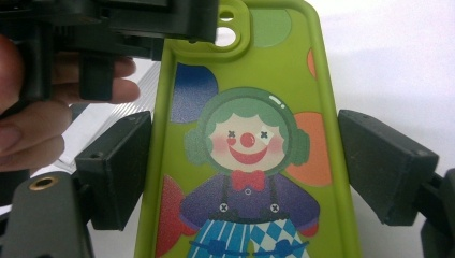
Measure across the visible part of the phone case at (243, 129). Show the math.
Actual size ≈ 6.6 cm
Edges: (152, 129), (337, 129)
Size in the image = 337 − 152 = 185 px
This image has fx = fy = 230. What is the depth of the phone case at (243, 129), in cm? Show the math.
Depth = focal length × actual size / size in the image = 230 × 6.6 / 185 = 8.2 cm
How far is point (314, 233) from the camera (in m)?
0.071
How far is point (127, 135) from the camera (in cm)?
6.9
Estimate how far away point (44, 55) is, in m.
0.093
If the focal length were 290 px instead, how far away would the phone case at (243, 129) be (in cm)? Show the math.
Depth = focal length × actual size / size in the image = 290 × 6.6 / 185 = 10.3 cm
